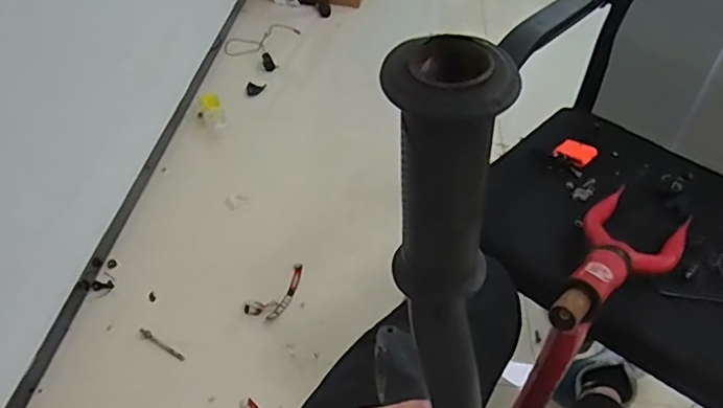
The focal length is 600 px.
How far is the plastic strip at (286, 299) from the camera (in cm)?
128.4
